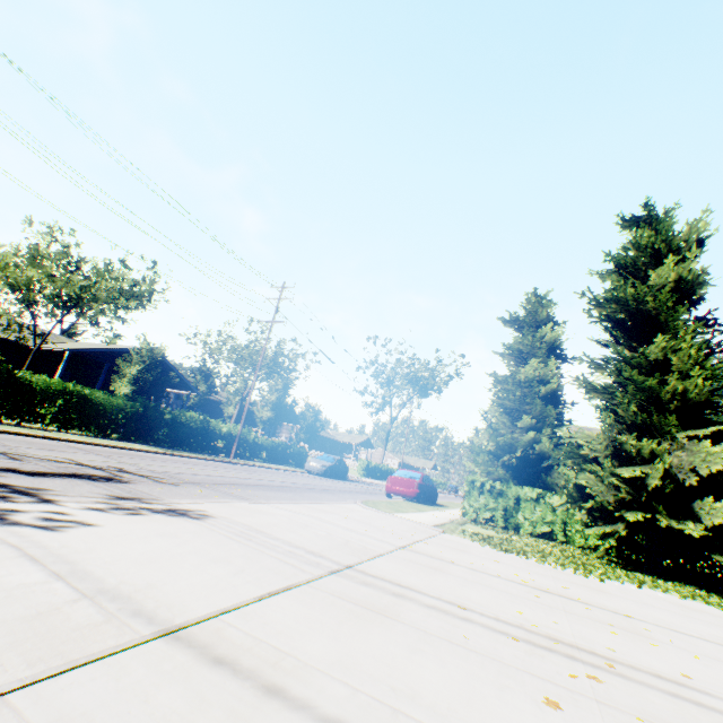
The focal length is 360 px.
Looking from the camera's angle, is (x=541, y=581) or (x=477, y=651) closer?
(x=477, y=651)

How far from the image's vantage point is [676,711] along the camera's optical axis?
2.69 metres

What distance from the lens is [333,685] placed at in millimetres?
2115

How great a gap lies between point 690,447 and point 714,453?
1.95ft

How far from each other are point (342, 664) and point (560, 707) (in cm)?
147

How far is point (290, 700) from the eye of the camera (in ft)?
6.24

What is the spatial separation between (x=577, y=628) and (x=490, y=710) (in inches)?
107

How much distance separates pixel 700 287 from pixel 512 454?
950cm

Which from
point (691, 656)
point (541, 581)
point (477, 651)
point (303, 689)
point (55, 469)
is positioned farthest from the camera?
point (55, 469)

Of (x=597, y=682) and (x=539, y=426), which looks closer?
(x=597, y=682)

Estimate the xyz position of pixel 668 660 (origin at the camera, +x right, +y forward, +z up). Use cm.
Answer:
(317, 373, -309)

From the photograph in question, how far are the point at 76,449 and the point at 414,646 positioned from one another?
39.7ft

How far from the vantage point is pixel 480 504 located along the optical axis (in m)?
14.8

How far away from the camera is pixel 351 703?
1989 mm

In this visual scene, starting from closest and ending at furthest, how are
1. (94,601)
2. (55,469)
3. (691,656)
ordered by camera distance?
(94,601)
(691,656)
(55,469)

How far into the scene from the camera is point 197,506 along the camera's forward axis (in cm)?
607

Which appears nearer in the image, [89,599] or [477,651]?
[89,599]

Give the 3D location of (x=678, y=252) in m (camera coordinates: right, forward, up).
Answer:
(10.56, 12.05, 3.63)

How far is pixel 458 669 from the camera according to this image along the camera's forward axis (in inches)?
103

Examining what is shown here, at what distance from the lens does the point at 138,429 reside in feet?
61.1

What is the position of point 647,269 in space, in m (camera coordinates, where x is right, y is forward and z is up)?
(9.61, 12.12, 3.09)

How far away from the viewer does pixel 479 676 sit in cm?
258

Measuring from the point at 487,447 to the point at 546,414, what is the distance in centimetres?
322
